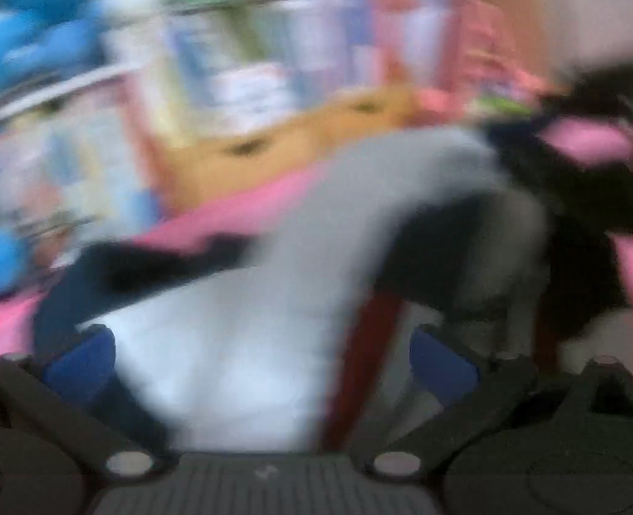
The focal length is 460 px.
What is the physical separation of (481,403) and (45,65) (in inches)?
23.98

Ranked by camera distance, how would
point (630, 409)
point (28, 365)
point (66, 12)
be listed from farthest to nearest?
point (66, 12)
point (28, 365)
point (630, 409)

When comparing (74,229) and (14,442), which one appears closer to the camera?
(14,442)

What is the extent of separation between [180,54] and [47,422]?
0.651 meters

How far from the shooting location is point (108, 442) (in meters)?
0.064

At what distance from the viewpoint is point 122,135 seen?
0.561m

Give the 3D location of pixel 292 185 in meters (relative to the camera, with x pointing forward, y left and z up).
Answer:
(0.653, 0.035, 0.104)

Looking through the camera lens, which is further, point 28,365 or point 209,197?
point 209,197

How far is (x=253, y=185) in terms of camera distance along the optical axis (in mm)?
658

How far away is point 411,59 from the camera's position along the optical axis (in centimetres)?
78.2

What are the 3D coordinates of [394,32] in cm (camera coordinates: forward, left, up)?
(77.5, -15.4, 41.6)

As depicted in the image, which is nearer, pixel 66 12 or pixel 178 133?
pixel 66 12

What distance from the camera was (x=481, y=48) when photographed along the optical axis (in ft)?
2.111

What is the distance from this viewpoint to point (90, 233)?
556 mm

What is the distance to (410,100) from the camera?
2.614ft

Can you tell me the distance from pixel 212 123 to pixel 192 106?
0.132 ft

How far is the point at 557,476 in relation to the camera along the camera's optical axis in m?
0.054

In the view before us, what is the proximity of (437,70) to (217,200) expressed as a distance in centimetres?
44.7

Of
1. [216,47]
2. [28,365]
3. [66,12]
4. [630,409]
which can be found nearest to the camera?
[630,409]

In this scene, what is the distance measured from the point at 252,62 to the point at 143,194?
276mm

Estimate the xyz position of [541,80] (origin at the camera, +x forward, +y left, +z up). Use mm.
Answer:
(727, -426, 313)

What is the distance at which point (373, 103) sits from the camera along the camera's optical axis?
0.752m

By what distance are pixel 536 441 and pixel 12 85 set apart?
0.618m
